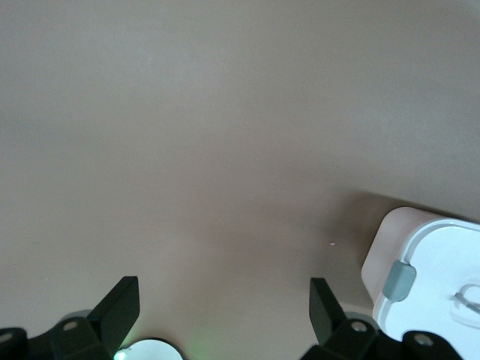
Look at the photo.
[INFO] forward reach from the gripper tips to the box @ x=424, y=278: 28.6 centimetres
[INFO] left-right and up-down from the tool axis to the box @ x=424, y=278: right: 30.0 centimetres; down: 11.5 centimetres
